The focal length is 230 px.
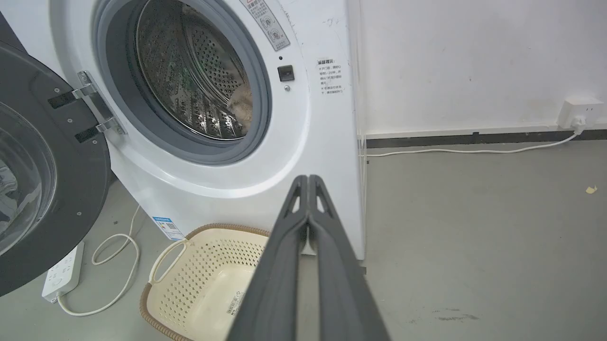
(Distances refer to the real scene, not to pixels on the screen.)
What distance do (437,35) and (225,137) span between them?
0.69 meters

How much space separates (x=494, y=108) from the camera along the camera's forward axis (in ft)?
2.52

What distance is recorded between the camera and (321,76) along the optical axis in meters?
0.32

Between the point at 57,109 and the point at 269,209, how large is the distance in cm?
43.9

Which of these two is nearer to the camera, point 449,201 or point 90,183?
point 90,183

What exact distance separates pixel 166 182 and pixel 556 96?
3.895 ft

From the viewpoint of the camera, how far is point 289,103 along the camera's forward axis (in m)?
0.37

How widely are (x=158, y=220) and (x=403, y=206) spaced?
29.13 inches

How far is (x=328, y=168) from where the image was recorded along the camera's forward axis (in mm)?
408

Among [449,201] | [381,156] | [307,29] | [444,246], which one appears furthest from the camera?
[381,156]

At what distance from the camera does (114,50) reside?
1.355 feet

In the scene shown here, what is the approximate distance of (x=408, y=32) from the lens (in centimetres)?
70.2

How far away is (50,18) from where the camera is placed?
36.3 centimetres

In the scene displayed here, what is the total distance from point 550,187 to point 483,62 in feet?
1.38

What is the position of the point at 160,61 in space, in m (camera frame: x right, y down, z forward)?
(-0.311, -0.234, 0.509)

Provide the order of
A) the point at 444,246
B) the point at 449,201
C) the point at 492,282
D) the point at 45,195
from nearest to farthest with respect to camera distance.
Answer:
1. the point at 45,195
2. the point at 492,282
3. the point at 444,246
4. the point at 449,201

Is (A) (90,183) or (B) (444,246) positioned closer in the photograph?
(A) (90,183)

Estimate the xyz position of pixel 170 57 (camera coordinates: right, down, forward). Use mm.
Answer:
(-295, -247, 515)

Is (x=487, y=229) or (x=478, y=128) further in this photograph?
(x=478, y=128)

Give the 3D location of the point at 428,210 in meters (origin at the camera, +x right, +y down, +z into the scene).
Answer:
(0.374, 0.128, 0.674)

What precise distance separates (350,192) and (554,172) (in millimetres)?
731

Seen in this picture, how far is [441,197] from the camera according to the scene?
2.305 ft

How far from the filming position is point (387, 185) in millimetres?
789
